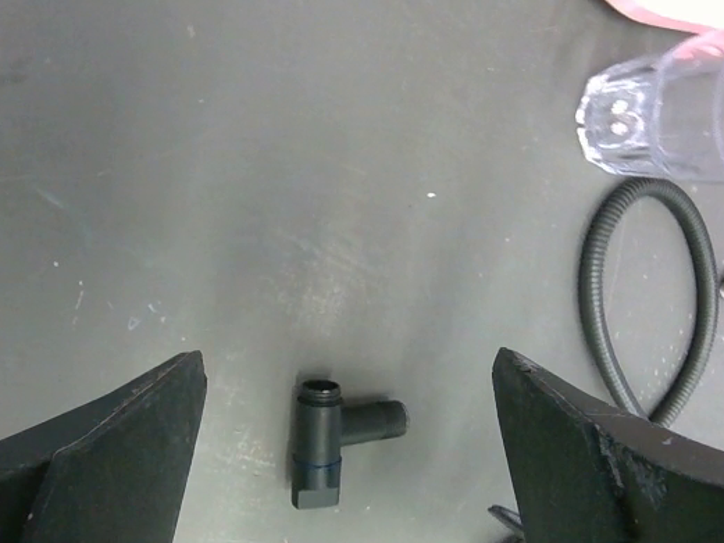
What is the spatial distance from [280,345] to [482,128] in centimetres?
16.6

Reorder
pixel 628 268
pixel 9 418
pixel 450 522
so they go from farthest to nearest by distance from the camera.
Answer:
pixel 628 268, pixel 450 522, pixel 9 418

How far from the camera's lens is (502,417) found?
0.141 m

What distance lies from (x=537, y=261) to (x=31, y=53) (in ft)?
0.943

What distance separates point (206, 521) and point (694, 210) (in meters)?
0.385

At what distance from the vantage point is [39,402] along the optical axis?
223mm

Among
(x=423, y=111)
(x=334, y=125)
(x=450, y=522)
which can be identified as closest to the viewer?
(x=334, y=125)

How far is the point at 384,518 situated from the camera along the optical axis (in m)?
0.321

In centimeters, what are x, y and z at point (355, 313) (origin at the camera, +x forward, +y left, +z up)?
(29.0, 0.4, -2.2)

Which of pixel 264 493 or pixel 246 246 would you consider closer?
pixel 246 246

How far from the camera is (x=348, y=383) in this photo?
29.5 centimetres

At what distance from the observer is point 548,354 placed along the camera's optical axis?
0.366m

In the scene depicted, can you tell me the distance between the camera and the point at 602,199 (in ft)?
1.205

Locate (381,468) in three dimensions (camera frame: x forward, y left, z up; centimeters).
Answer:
(31.4, -1.1, -11.6)

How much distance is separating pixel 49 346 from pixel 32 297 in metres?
0.022

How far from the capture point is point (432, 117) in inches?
11.62

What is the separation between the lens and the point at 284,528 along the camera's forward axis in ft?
0.948

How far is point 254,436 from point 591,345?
0.238 metres

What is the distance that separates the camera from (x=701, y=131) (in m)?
0.280

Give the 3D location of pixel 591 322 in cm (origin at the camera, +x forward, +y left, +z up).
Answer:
(36.7, -15.4, -3.5)

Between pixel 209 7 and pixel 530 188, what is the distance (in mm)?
206

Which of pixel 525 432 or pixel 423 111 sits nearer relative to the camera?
pixel 525 432

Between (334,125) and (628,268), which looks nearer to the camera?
(334,125)
